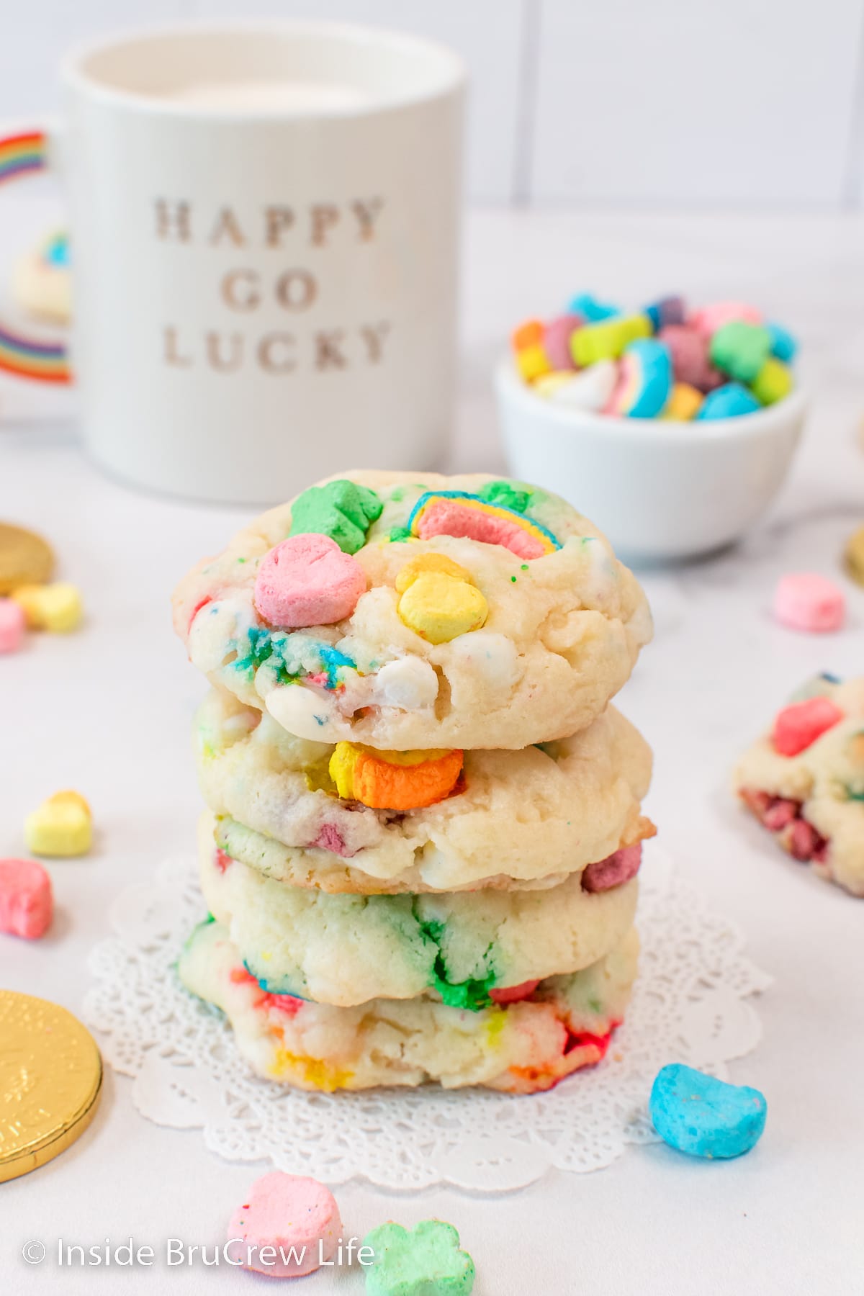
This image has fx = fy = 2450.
Query: Distance, the bowl of marshmallows near (x=654, y=417) to the bottom cookie near (x=416, y=1027)? A rough figure will do.
Result: Looks like 0.17 metres.
Query: How wide is the bowl of marshmallows near (x=654, y=417) where the fingers would close on it? A rough figure will do.
Result: The bowl of marshmallows near (x=654, y=417): about 0.06 metres.
Query: Check the length of the paper doily near (x=416, y=1117). A rough figure will do.
Result: Around 0.10 metres long.
Query: Which is closest to the camera between the marshmallow cookie near (x=419, y=615) and the white bowl near (x=651, y=466)?
Result: The marshmallow cookie sits closer.
Query: What depth would a depth sensor at the camera report for the bowl of marshmallows near (x=654, y=417)? A rough figure will do.
Result: 0.51 metres.
Query: How far does the camera sit from the bottom cookie near (x=416, y=1027)? A rough figure will do.
Result: It's roughly 0.39 metres from the lens.
